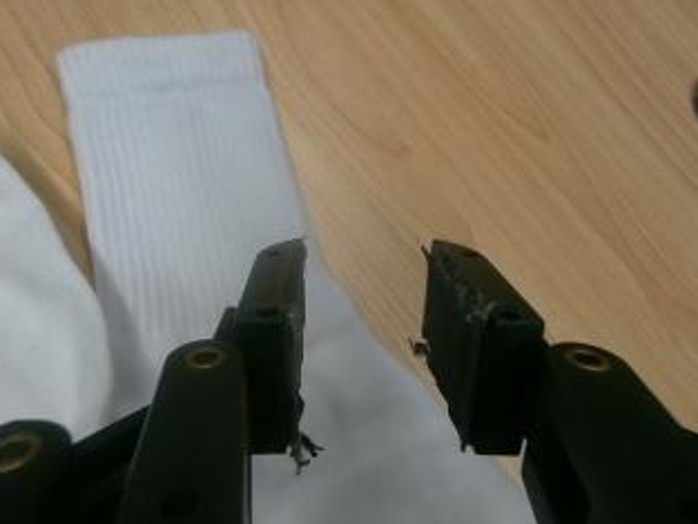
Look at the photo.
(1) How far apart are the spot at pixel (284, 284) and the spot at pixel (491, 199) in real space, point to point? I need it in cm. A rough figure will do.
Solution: roughly 13 centimetres
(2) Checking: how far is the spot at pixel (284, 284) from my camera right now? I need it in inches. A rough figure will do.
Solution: roughly 3 inches
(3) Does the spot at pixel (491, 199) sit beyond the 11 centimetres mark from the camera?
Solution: yes
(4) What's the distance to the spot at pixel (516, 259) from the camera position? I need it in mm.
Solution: roughly 189 millimetres
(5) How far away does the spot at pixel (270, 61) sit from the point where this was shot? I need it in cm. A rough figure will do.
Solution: roughly 19 centimetres
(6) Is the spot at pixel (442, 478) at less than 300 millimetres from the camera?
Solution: yes
